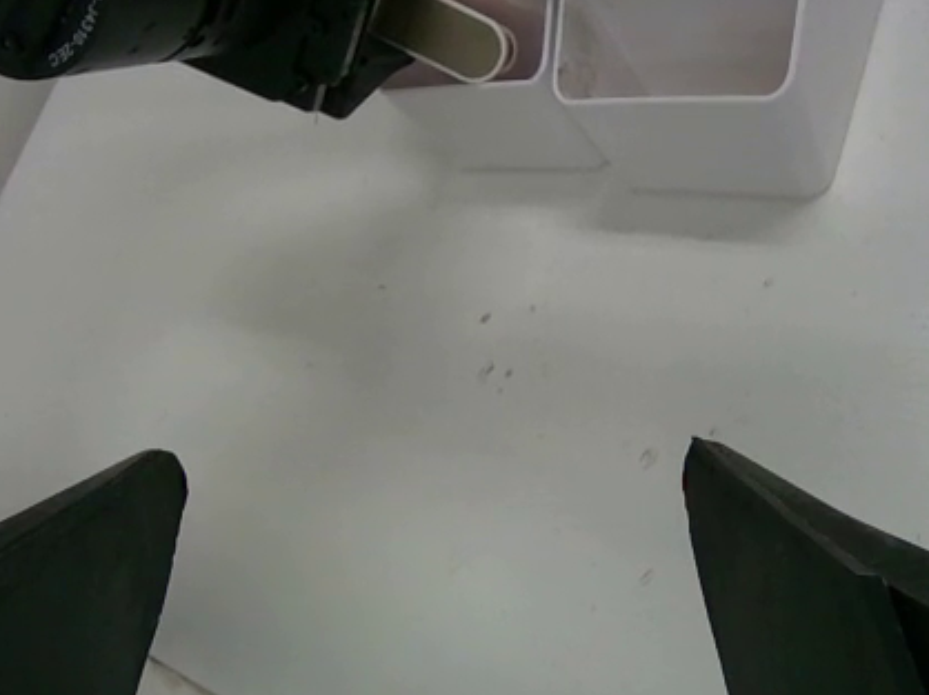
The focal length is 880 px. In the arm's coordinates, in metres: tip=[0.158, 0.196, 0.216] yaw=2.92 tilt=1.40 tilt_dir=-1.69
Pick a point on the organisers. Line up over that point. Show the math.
Organisers: pixel (703, 36)
Spot straight below the gripper: (757, 641)
Error right in the image ≈ 0.032 m (measured in the arm's xy plane; from this camera angle, the point appears left of the landing spot)
Error up in the image ≈ 0.219 m
Image right, in the arm's axes = (cos(yaw), sin(yaw)) = (cos(2.92), sin(2.92)) = (-0.976, 0.220)
Image up, in the arm's axes = (-sin(yaw), cos(yaw)) = (-0.220, -0.976)
Move = error right × image right + error up × image up = 0.032 × (-0.976, 0.220) + 0.219 × (-0.220, -0.976) = (-0.079, -0.207) m
Target = tip + move = (0.158, 0.196) + (-0.079, -0.207) = (0.079, -0.011) m
Length of the move = √((-0.079)² + (-0.207)²) = 0.222 m
Lined up already (within 0.02 m)? 0.222 ≥ 0.02, so no
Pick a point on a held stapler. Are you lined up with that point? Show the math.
Held stapler: pixel (458, 32)
Spot straight below the gripper: (757, 641)
Error right in the image ≈ -0.055 m
Error up in the image ≈ 0.234 m
Image right, in the arm's axes = (cos(yaw), sin(yaw)) = (cos(2.92), sin(2.92)) = (-0.976, 0.220)
Image up, in the arm's axes = (-sin(yaw), cos(yaw)) = (-0.220, -0.976)
Move = error right × image right + error up × image up = -0.055 × (-0.976, 0.220) + 0.234 × (-0.220, -0.976) = (0.002, -0.240) m
Target = tip + move = (0.158, 0.196) + (0.002, -0.240) = (0.160, -0.044) m
Length of the move = √(0.002² + (-0.240)²) = 0.240 m
Lined up (within 0.02 m)? 0.240 ≥ 0.02, so no
